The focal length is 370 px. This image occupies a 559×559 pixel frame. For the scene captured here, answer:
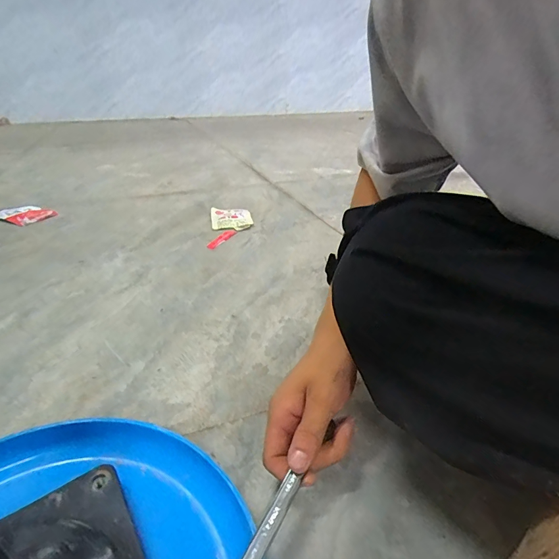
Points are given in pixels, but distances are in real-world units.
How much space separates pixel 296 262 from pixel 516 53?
475 millimetres

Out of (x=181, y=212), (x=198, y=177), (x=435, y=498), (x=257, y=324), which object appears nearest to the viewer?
(x=435, y=498)

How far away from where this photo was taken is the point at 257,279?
1.920 feet

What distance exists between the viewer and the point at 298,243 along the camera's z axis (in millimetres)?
711

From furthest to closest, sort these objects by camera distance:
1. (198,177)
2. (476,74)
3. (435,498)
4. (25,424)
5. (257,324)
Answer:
(198,177) > (257,324) > (25,424) > (435,498) > (476,74)

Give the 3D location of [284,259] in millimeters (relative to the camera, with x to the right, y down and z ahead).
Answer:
(9, -36, 647)

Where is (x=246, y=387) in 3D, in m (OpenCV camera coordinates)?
(-0.035, 0.114, 0.388)

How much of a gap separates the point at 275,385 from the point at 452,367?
206 mm

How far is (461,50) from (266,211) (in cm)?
69.4

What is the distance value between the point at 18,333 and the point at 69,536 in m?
0.32

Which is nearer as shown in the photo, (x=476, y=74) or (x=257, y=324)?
(x=476, y=74)

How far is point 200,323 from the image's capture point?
48.1 cm

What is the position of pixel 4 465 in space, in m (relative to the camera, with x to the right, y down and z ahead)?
(-0.219, 0.148, 0.290)

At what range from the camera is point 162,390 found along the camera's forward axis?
384 mm

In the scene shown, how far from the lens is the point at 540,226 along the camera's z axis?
202 millimetres

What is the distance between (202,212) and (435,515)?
75.4 centimetres

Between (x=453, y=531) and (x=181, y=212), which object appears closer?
(x=453, y=531)

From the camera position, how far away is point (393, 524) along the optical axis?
26.9cm

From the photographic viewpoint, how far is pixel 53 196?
3.198 feet

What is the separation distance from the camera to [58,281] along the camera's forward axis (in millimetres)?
580

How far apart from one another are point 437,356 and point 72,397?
35.0 cm

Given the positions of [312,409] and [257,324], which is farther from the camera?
[257,324]

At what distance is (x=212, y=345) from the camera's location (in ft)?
1.46
